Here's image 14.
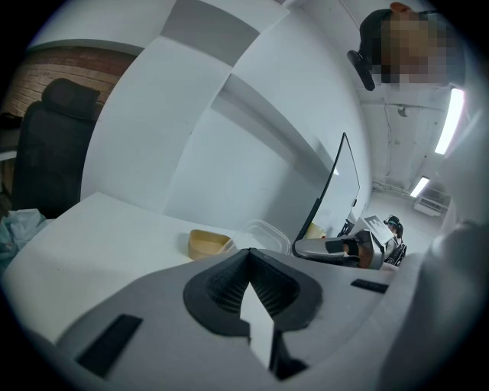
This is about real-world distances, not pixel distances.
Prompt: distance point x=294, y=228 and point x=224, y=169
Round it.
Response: roughly 40 inches

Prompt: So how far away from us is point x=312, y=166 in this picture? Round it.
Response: roughly 41 inches

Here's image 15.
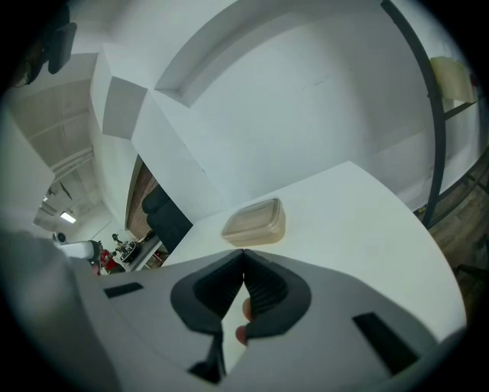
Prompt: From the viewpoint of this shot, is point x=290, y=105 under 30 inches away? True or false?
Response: true

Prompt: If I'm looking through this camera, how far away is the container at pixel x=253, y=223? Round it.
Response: roughly 10 inches

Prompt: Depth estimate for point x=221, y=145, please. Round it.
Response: roughly 23 inches

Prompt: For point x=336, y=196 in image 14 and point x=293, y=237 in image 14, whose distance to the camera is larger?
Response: point x=293, y=237 in image 14

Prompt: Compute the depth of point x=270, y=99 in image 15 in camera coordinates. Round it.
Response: roughly 16 inches

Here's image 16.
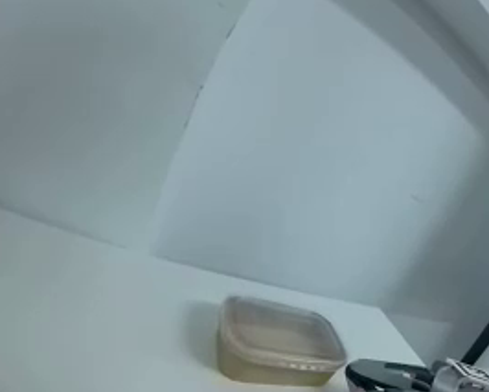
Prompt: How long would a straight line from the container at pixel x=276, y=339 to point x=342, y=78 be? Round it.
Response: roughly 22 inches

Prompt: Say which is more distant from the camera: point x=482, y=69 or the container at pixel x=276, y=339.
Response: point x=482, y=69

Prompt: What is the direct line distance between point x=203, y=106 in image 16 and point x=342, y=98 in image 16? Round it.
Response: roughly 12 inches

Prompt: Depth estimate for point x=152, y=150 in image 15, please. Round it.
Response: roughly 20 inches

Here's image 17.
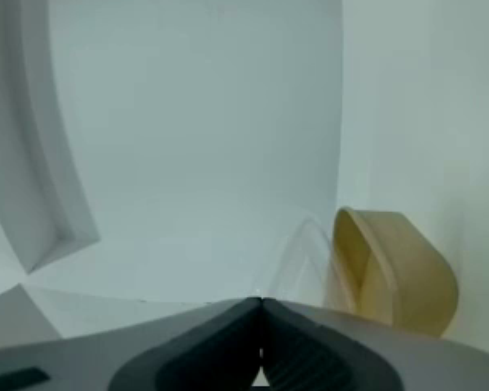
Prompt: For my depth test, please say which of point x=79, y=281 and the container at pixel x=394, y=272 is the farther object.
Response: point x=79, y=281

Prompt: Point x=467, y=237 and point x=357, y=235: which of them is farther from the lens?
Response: point x=357, y=235

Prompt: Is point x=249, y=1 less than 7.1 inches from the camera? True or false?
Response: false

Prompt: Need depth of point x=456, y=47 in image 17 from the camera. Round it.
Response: roughly 4 inches

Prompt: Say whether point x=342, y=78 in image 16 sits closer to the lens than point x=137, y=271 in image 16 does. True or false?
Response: false

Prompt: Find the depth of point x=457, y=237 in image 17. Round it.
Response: roughly 4 inches

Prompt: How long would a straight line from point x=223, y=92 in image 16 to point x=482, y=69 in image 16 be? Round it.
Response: roughly 27 inches

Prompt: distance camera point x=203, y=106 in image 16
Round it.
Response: roughly 24 inches

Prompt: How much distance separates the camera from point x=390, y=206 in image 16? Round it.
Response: roughly 27 inches

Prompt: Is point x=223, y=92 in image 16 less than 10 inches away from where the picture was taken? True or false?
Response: false

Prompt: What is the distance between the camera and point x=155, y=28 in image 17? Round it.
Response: roughly 16 inches

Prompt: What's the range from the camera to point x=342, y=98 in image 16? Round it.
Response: roughly 24 inches

